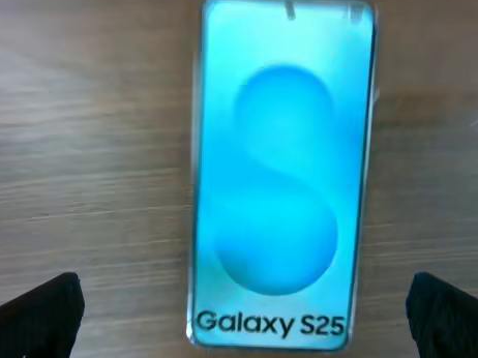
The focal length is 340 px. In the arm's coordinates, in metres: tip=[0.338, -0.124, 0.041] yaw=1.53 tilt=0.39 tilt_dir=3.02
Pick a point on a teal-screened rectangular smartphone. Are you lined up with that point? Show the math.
Teal-screened rectangular smartphone: pixel (284, 172)
Where the gripper would land: (242, 246)
Gap right in the picture ≈ 0.017 m
Gap up in the picture ≈ 0.031 m
Picture right, in the arm's axes = (cos(yaw), sin(yaw)) = (cos(1.53), sin(1.53)) = (0.041, 0.999)
Picture up, in the arm's axes = (-sin(yaw), cos(yaw)) = (-0.999, 0.041)
Move = gap right × picture right + gap up × picture up = 0.017 × (0.041, 0.999) + 0.031 × (-0.999, 0.041) = (-0.030, 0.018) m
Goal = tip + move = (0.338, -0.124) + (-0.030, 0.018) = (0.308, -0.106) m
Length of the move = √((-0.030)² + 0.018²) = 0.035 m
Lined up (within 0.02 m)? 0.035 ≥ 0.02, so no
